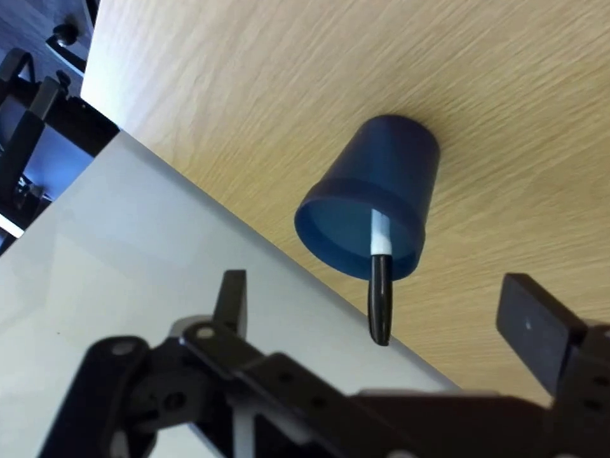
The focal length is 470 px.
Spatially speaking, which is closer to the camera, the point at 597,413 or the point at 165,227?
the point at 597,413

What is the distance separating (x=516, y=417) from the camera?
0.297ft

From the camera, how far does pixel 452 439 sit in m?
0.085

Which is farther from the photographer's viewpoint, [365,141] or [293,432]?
[365,141]

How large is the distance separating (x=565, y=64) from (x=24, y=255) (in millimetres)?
557

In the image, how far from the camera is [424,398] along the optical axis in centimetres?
9.6

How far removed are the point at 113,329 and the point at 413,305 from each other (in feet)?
1.165

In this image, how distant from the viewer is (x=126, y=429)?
89 mm

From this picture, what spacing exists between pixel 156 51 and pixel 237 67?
6.8 cm

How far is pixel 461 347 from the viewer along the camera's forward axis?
1.593ft

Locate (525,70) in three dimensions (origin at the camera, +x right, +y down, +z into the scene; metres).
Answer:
(0.112, -0.080, 0.241)

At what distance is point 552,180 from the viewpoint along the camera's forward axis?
0.285 metres

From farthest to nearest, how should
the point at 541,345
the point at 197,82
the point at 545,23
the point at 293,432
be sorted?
the point at 197,82
the point at 545,23
the point at 541,345
the point at 293,432

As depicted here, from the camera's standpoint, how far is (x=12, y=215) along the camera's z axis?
0.948 meters

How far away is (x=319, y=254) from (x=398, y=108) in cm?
10.3

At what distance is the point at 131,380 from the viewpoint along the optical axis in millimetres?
96

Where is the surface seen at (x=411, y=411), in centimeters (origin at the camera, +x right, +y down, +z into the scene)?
(2.1, 3.6, 9.2)
